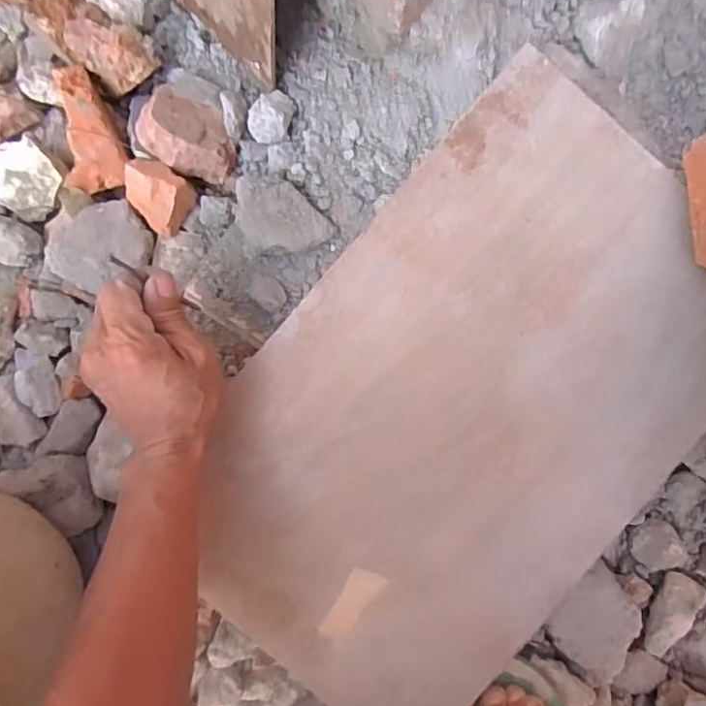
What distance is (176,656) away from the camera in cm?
33.9

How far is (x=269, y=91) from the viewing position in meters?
0.466

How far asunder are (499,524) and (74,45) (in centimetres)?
49.4

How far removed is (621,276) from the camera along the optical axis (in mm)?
419

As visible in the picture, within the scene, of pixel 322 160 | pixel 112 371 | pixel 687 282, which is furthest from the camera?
pixel 322 160

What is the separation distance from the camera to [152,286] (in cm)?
38.5

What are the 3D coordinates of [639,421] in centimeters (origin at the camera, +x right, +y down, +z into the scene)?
(22.1, 5.3, 42.0)

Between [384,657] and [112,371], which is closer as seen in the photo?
[112,371]

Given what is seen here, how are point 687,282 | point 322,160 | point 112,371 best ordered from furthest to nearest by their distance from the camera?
point 322,160 > point 687,282 > point 112,371

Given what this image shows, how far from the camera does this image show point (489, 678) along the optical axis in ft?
1.458

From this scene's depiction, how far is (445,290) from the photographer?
1.405 feet

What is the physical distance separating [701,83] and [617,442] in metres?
0.306

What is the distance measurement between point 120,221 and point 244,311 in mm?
121

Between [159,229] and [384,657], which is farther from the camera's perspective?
[159,229]

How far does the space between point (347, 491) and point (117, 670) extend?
18.2cm

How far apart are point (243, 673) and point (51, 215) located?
1.375ft

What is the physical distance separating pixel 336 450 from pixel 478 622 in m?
0.176

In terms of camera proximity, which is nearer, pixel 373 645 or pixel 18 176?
pixel 373 645

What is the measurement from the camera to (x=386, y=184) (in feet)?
1.499

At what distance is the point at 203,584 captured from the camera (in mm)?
450

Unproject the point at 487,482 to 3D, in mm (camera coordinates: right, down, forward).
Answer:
(104, 100, 434)

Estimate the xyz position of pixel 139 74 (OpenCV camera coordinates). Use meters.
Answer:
(-0.163, -0.216, 0.473)

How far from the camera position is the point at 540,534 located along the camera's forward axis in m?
0.434
